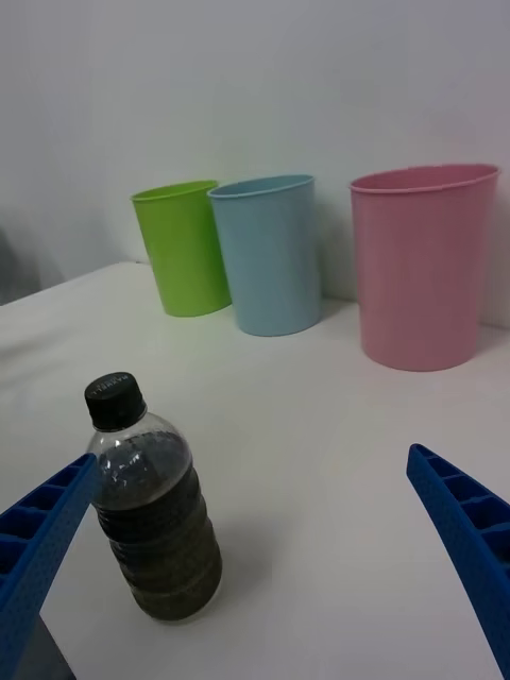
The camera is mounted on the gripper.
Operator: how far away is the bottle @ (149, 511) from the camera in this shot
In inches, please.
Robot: around 9.6 inches
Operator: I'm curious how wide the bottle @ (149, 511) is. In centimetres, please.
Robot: around 6.6 centimetres
